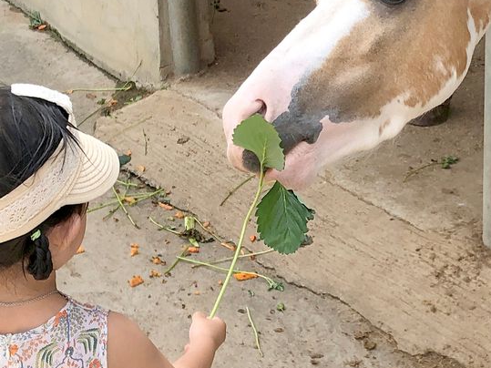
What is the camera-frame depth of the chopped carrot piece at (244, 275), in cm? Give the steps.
Edges: (233, 276), (258, 276)
Actual size parallel to the image plane ≈ 7.9 cm
Size in pixels = 258 - 233 = 25 px
Focal length ≈ 990 px
Distance = focal length * actual size / size in pixels = 990 * 7.9 / 25 = 312.8 cm
